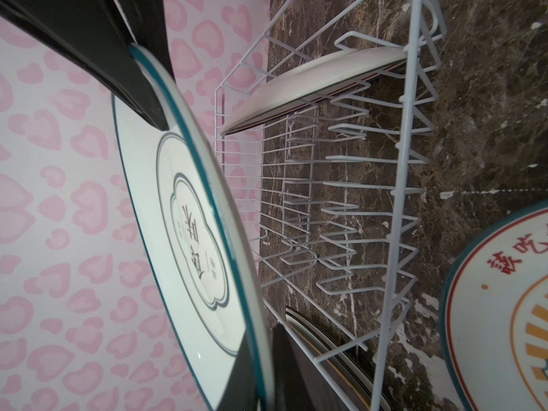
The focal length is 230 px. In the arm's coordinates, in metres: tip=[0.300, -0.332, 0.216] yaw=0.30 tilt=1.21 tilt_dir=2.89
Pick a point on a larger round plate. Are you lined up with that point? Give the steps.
Larger round plate: pixel (520, 310)
Spot straight below the gripper: (489, 282)
Error right in the picture ≈ 0.013 m
Error up in the picture ≈ -0.016 m
Picture right, in the arm's axes = (cos(yaw), sin(yaw)) = (cos(0.30), sin(0.30)) = (0.955, 0.296)
Picture up, in the arm's axes = (-sin(yaw), cos(yaw)) = (-0.296, 0.955)
Move = error right * picture right + error up * picture up = 0.013 * (0.955, 0.296) + (-0.016) * (-0.296, 0.955) = (0.017, -0.011) m
New position = tip + move = (0.300, -0.332) + (0.017, -0.011) = (0.317, -0.343) m
Length of the move = sqrt(0.017^2 + (-0.011)^2) = 0.02025 m
Lined up (within 0.02 m)? 0.02025 >= 0.02, so no
